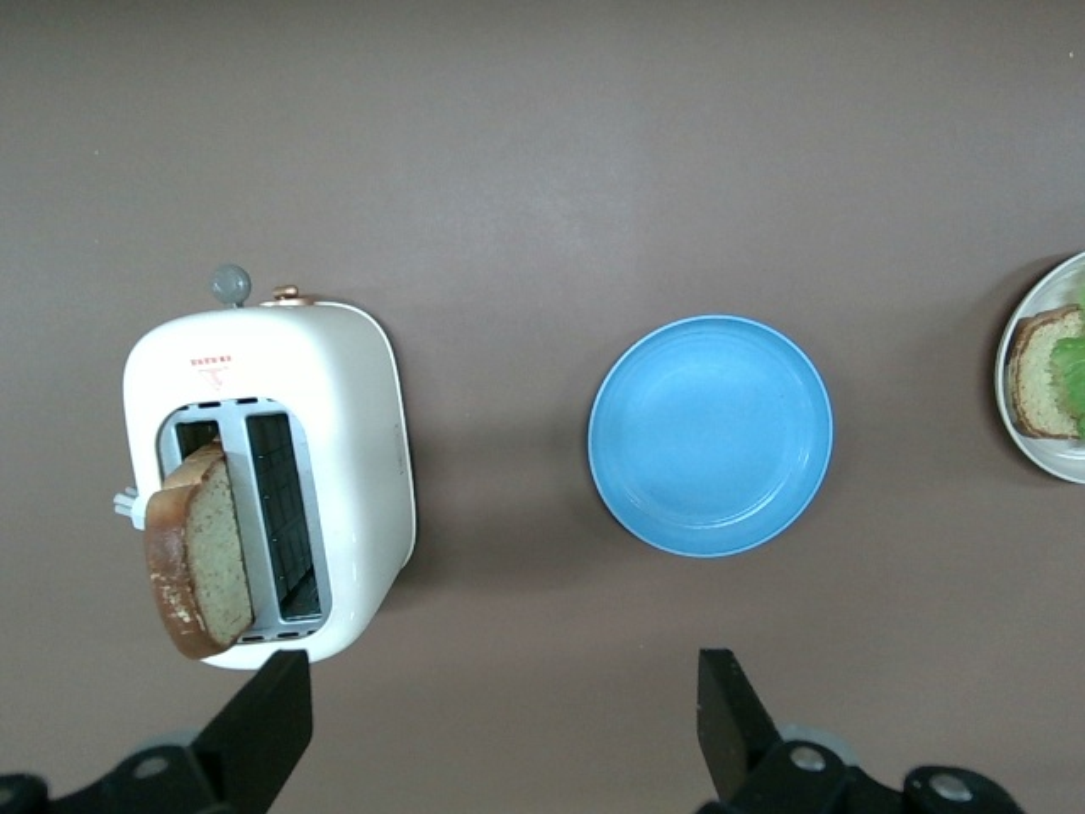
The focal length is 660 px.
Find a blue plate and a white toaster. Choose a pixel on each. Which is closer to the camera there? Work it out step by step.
Blue plate: pixel (711, 434), depth ≈ 54.6 cm
White toaster: pixel (358, 441), depth ≈ 40.3 cm
Depths: 40.3 < 54.6
Closer: white toaster
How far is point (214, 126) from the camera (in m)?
0.503
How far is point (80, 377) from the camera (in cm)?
53.2
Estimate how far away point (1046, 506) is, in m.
0.569
